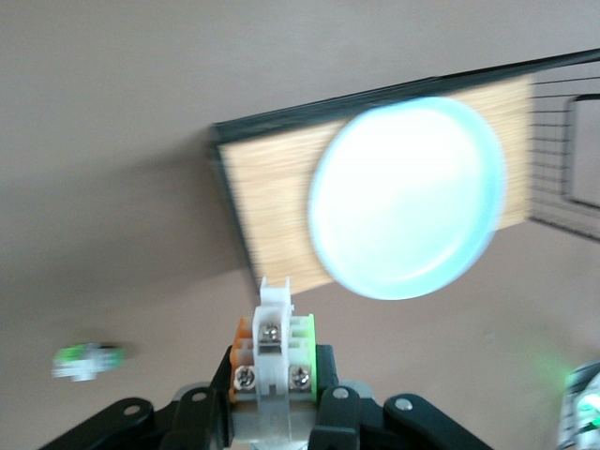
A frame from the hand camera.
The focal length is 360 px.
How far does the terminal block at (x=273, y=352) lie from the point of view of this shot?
122mm
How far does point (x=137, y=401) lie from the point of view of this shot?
112mm
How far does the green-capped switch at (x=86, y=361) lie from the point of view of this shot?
441mm
